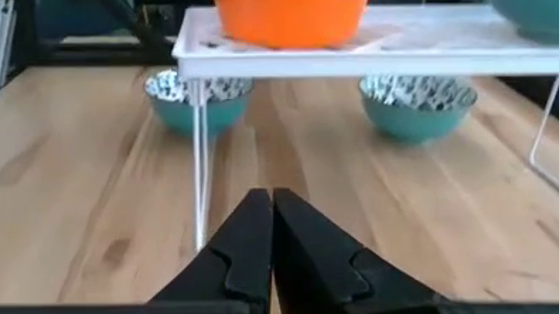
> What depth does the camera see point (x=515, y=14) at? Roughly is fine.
32 cm.
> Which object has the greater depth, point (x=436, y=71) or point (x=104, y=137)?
Point (x=104, y=137).
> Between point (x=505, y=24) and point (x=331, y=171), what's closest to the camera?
Point (x=505, y=24).
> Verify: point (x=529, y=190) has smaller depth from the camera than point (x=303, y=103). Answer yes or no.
Yes.
